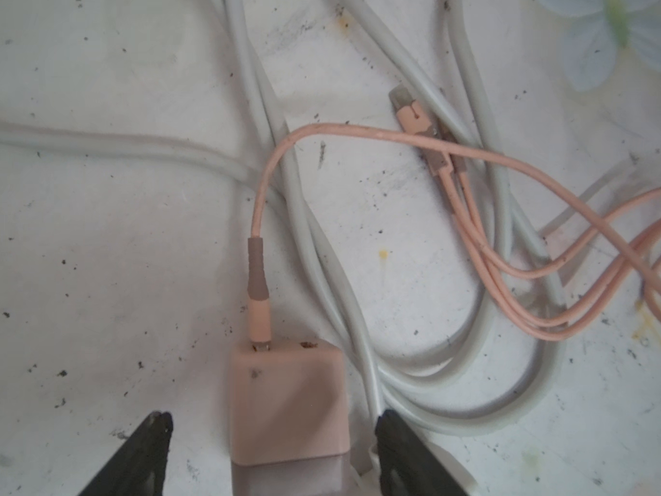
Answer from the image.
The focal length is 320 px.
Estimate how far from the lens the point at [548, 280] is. 17.5 centimeters
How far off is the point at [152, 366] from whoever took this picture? 11.8 centimeters
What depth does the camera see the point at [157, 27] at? 12.6 centimeters
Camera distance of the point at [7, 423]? 9.9 centimeters
